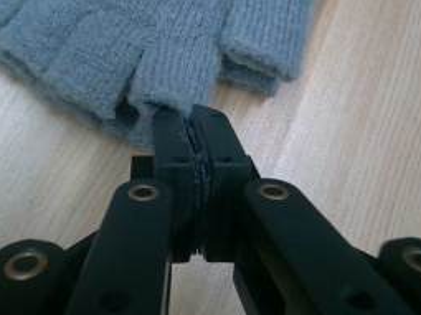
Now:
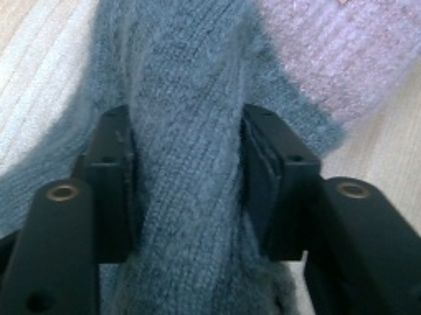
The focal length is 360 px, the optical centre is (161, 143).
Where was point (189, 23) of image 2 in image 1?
out of view
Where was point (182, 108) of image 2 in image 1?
out of view
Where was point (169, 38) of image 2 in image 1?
out of view
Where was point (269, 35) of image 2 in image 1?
out of view
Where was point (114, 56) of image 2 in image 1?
out of view
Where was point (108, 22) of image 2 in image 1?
out of view
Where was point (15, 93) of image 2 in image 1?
out of view
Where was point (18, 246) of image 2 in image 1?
on the gripper
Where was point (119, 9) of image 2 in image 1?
out of view
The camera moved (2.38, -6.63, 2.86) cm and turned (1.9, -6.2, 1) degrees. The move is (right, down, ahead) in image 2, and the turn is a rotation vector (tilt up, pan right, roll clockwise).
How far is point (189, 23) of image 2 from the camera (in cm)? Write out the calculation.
In image 1: out of view, so can't triangulate
Depth by eye ≈ 8.9 cm
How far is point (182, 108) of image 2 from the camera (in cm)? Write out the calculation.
In image 1: out of view, so can't triangulate
Depth by eye ≈ 8.7 cm
